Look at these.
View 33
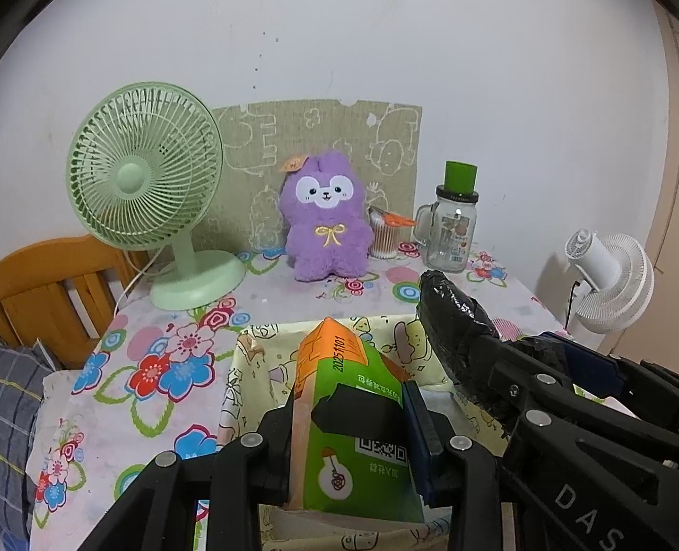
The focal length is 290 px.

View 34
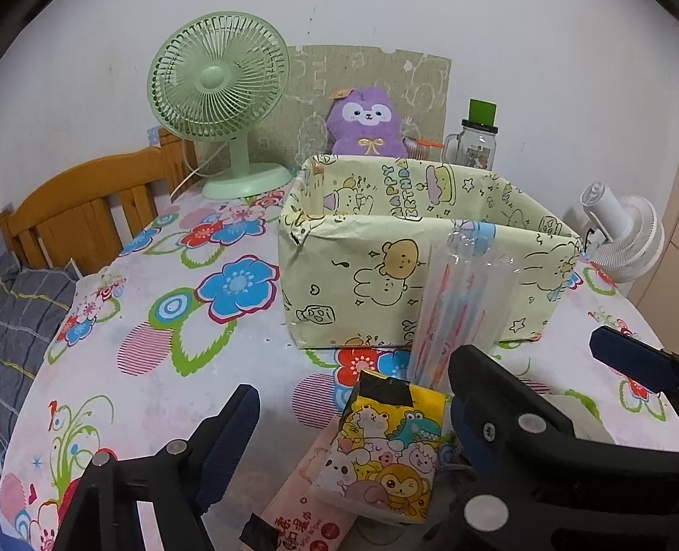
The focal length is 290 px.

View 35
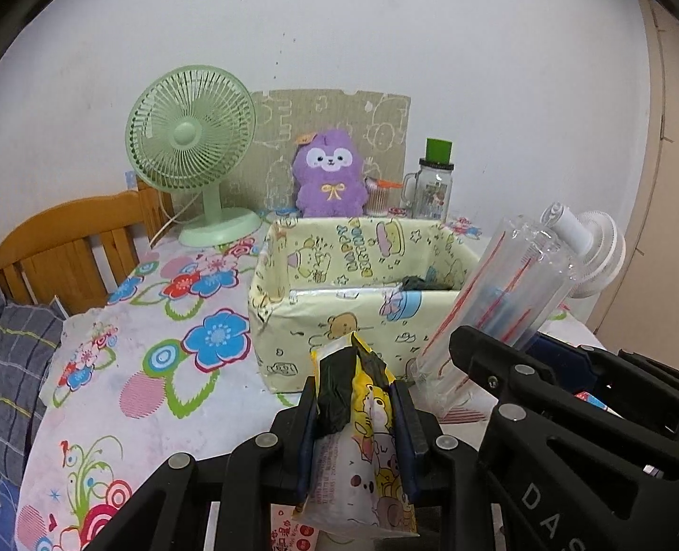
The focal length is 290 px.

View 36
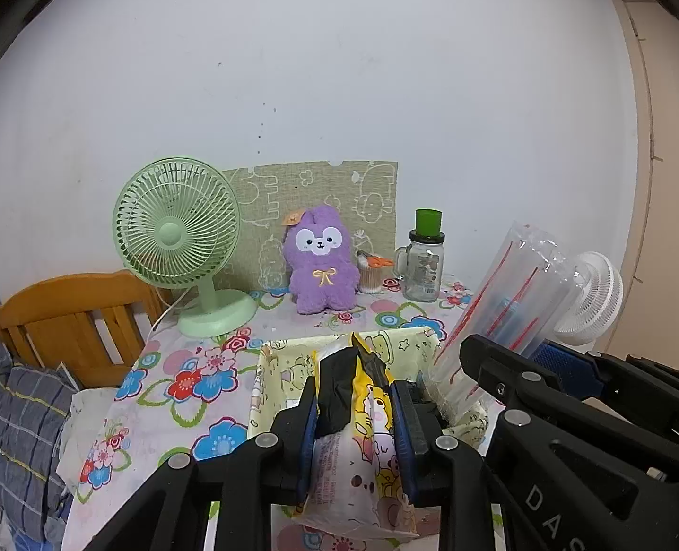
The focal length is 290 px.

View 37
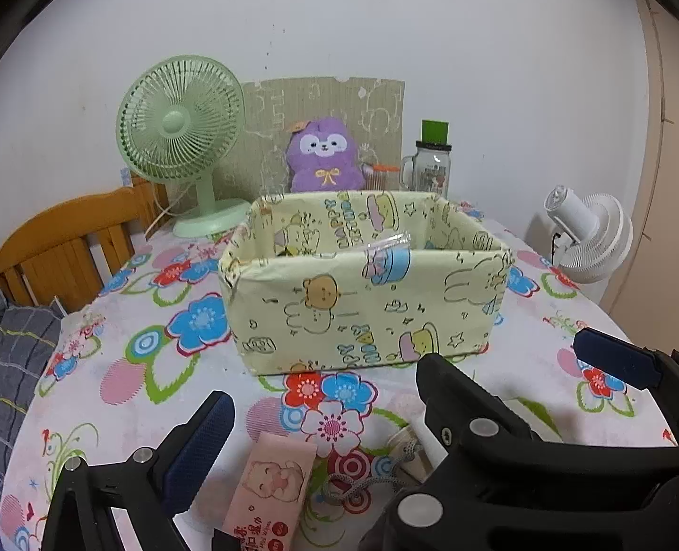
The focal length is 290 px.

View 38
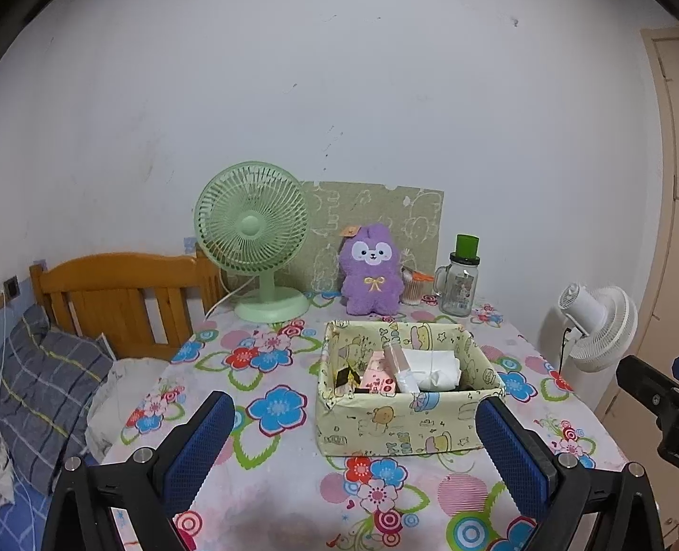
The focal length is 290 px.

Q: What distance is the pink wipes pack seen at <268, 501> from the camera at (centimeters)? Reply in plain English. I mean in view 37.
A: Close to 11.9 cm.
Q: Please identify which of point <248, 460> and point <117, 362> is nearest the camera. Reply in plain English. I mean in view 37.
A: That's point <248, 460>.
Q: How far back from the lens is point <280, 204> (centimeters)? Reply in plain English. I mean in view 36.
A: 61.5 cm from the camera.
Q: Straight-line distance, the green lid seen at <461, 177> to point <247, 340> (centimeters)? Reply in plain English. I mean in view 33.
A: 38.8 cm or so.
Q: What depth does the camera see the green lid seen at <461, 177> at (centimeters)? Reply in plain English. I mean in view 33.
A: Roughly 40.9 cm.
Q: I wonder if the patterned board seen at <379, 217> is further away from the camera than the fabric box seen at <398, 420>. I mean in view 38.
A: yes
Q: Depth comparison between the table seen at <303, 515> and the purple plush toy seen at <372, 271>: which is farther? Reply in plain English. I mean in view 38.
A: The purple plush toy is farther.
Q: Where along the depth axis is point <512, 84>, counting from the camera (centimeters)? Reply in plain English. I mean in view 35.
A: The camera is 54.6 cm from point <512, 84>.
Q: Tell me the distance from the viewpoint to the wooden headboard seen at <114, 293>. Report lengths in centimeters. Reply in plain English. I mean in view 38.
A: Looks like 72.0 cm.
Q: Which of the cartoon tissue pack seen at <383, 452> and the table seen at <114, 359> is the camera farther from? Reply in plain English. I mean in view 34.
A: The table.
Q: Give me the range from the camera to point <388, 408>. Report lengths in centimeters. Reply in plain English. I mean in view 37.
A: 18.4 cm or so.
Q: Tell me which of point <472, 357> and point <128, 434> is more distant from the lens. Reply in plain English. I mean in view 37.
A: Point <472, 357> is further.
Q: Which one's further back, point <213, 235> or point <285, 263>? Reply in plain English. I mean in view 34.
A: Point <213, 235>, I'd say.
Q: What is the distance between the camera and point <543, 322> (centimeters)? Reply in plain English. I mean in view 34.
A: Approximately 18.2 cm.
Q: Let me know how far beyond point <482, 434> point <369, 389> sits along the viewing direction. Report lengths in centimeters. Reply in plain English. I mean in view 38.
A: Depth difference is 20.3 cm.
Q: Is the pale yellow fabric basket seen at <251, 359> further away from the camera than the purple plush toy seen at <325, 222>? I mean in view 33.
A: no
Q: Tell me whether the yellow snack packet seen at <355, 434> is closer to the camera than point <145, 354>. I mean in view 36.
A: yes
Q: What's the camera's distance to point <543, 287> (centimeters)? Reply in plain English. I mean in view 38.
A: About 76.7 cm.
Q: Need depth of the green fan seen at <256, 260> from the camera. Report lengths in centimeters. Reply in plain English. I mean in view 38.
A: About 51.9 cm.
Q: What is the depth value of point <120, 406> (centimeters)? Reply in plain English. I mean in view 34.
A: The depth is 14.9 cm.
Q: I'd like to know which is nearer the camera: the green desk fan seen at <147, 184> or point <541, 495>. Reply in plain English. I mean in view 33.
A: Looks like point <541, 495>.
